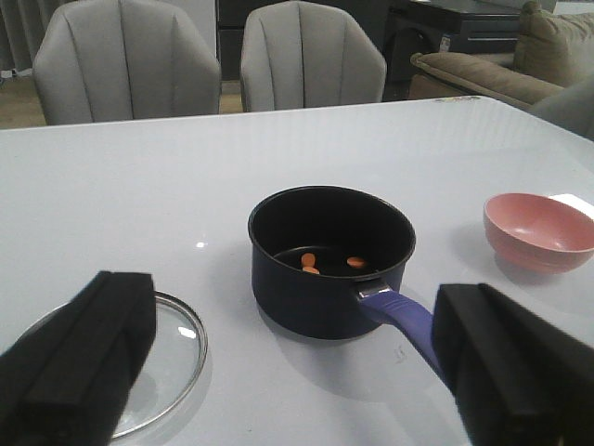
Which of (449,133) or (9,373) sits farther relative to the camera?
(449,133)

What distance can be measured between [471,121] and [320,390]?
786 millimetres

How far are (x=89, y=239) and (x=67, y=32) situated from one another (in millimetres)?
841

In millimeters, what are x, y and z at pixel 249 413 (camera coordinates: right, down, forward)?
(-39, 170, 369)

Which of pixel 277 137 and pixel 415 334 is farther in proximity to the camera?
pixel 277 137

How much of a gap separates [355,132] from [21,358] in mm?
869

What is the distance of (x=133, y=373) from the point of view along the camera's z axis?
9.1 centimetres

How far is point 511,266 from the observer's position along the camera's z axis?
0.554m

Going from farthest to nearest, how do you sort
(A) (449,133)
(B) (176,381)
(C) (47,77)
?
(C) (47,77) > (A) (449,133) > (B) (176,381)

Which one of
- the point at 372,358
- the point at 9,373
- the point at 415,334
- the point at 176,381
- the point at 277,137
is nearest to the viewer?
the point at 9,373

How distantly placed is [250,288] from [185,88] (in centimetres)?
93.6

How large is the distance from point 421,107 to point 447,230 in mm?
535

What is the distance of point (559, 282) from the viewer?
53.0 centimetres

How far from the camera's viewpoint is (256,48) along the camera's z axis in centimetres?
130.6

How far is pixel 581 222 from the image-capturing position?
0.556 m

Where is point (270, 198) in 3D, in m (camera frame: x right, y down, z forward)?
(-0.030, -0.005, 0.502)

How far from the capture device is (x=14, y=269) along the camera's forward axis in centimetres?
50.4

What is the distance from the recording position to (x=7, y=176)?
0.681m

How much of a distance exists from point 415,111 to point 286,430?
0.834m

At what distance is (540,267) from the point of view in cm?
50.8

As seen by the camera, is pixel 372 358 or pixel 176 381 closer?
pixel 176 381

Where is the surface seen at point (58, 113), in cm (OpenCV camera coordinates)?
(-60.3, -22.3, 115.4)

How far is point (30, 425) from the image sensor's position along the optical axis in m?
0.068
